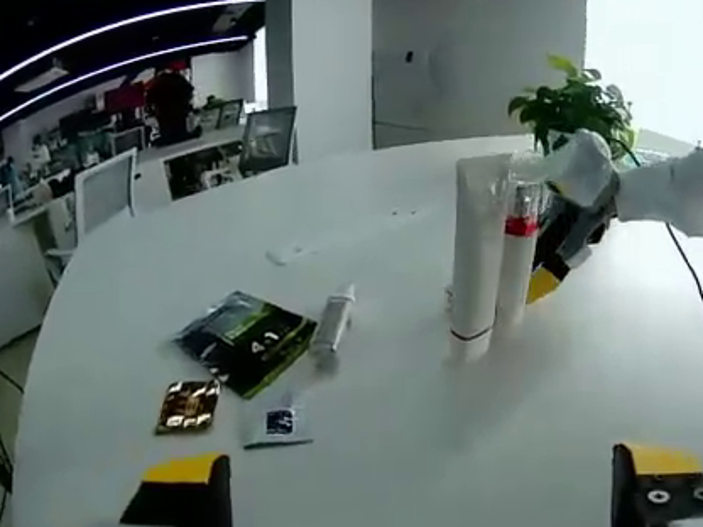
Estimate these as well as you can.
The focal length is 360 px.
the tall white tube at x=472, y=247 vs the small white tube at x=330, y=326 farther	small white tube
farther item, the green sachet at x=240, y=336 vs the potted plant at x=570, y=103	potted plant
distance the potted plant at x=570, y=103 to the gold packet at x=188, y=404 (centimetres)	105.1
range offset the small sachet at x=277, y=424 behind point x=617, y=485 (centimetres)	20.4
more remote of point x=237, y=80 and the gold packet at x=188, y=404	point x=237, y=80
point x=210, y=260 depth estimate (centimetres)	55.6
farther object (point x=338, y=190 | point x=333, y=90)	point x=333, y=90
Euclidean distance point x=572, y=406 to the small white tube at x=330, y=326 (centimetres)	23.3
